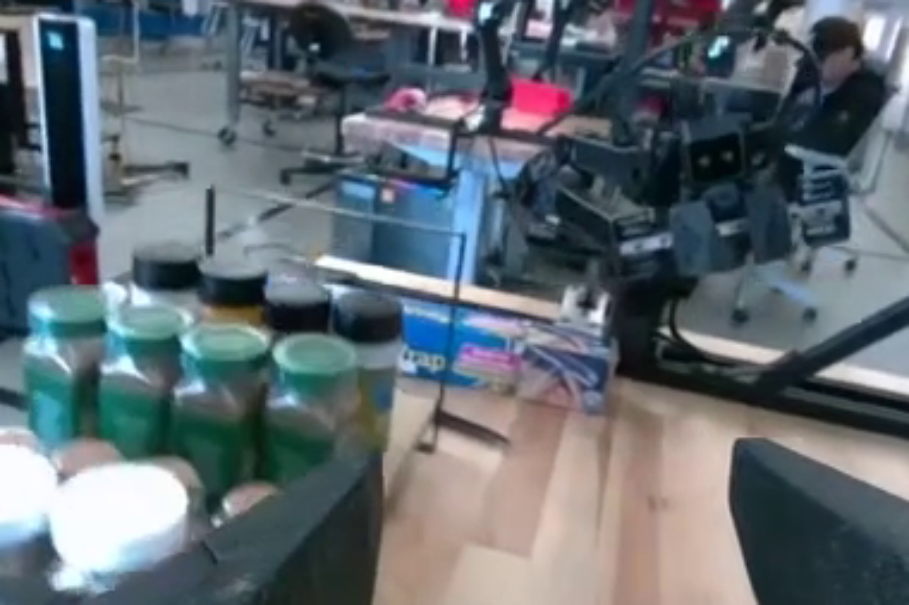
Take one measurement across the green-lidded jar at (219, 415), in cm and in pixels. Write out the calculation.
Physical size ≈ 4.4 cm
Edges: (173, 409), (259, 420)
Size in the image = √((259 − 173)² + (420 − 409)²) = 87 px
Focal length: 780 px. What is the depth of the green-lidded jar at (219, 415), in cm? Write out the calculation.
Depth = focal length × physical size ÷ size in the image = 780 × 4.4 ÷ 87 = 39.4 cm
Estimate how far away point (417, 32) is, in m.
4.674
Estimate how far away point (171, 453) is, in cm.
41.9
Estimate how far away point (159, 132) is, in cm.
491.1
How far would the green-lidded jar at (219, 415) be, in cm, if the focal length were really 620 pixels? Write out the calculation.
Depth = focal length × physical size ÷ size in the image = 620 × 4.4 ÷ 87 = 31.4 cm
